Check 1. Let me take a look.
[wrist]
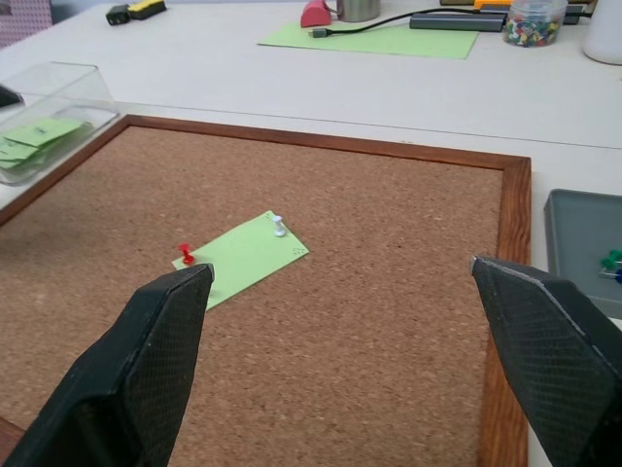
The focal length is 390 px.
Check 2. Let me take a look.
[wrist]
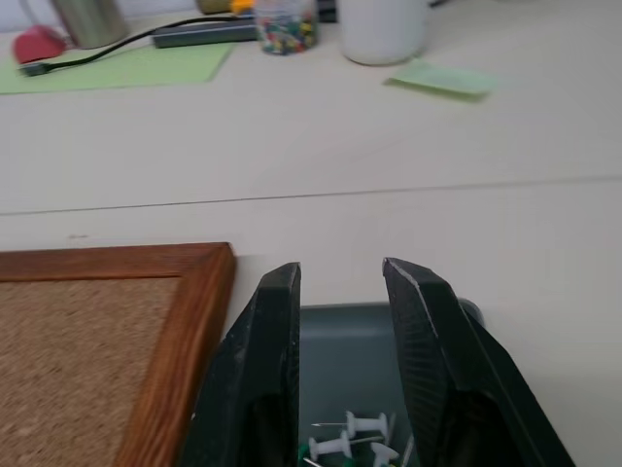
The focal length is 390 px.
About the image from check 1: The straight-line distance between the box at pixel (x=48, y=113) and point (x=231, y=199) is 23.1 centimetres.
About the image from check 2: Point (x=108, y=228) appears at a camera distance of 21.7 centimetres.
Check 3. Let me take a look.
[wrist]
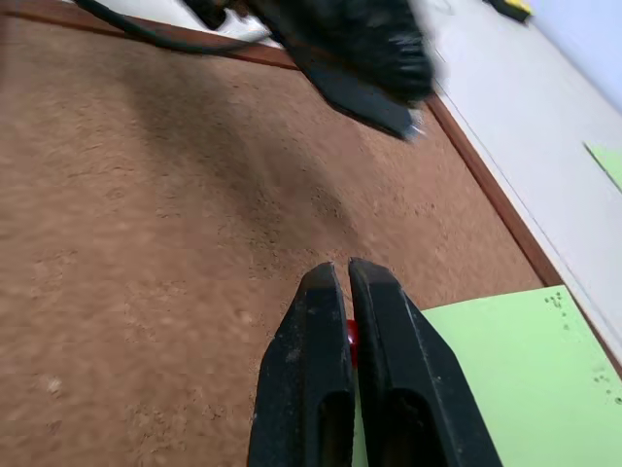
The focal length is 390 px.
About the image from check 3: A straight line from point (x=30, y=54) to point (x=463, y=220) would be 22.8 centimetres long.
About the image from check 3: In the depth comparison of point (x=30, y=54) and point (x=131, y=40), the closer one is point (x=30, y=54).
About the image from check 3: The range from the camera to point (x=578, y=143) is 40.4 centimetres.
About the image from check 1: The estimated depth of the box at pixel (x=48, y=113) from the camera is 36.9 centimetres.
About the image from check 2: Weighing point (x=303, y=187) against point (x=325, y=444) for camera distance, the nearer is point (x=325, y=444).
